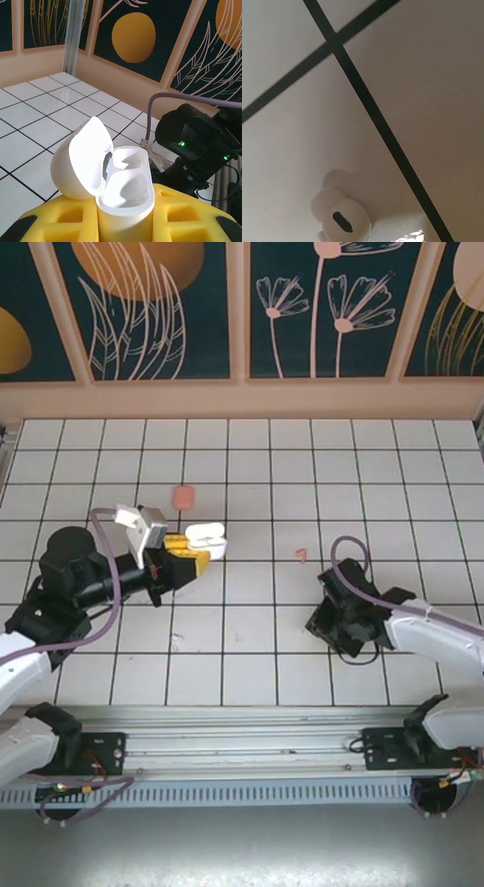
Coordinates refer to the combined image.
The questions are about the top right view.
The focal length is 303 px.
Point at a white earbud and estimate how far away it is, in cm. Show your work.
Pixel: (342, 220)
Edges: (319, 221), (370, 219)
Apparent span = √((370 - 319)² + (221 - 219)²) = 51 px
True span ≈ 1.8 cm
Depth = focal length · true span / apparent span = 303 · 1.8 / 51 = 10.7 cm
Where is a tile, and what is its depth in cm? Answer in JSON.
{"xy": [482, 117], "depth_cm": 7.9}
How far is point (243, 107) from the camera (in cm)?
11.1
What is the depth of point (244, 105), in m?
0.11
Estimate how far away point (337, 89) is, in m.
0.09
